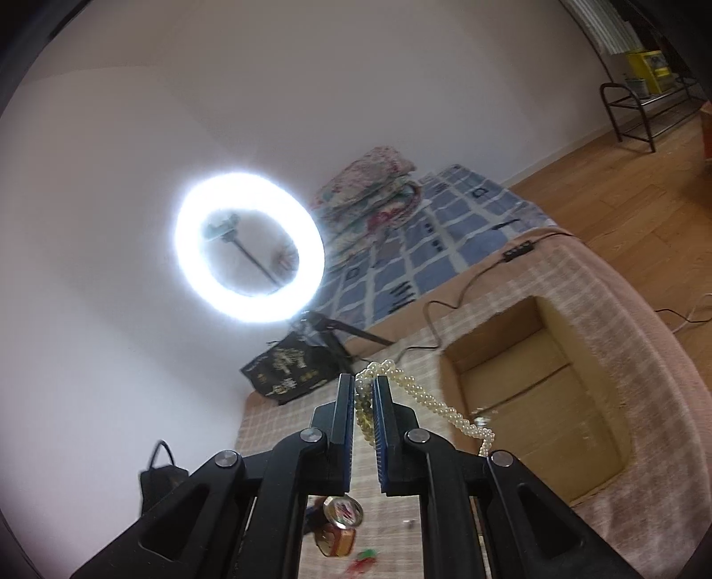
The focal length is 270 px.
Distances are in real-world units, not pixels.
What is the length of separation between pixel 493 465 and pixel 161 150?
60.64 inches

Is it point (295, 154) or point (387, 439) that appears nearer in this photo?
point (387, 439)

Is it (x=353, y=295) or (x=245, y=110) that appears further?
(x=245, y=110)

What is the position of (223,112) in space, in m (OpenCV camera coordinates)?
(-0.840, -1.227, 1.221)

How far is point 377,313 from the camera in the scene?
74.4cm

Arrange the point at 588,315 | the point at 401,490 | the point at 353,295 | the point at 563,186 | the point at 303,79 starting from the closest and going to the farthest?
the point at 401,490
the point at 588,315
the point at 353,295
the point at 563,186
the point at 303,79

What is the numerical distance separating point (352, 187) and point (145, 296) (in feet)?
2.84

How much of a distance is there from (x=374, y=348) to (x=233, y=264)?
0.79 metres

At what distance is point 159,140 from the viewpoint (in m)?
0.91

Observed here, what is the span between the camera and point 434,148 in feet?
4.33

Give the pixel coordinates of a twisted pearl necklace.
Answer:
(426, 401)

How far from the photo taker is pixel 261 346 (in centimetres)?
100.8

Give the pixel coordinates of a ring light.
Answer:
(249, 245)

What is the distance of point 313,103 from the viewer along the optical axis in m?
1.21

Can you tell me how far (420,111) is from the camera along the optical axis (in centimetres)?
120.1

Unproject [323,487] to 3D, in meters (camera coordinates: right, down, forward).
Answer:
(-0.010, 0.050, 0.065)

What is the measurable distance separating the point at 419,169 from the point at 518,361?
1395mm

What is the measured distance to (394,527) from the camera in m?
0.27

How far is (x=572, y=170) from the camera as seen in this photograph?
3.377 ft
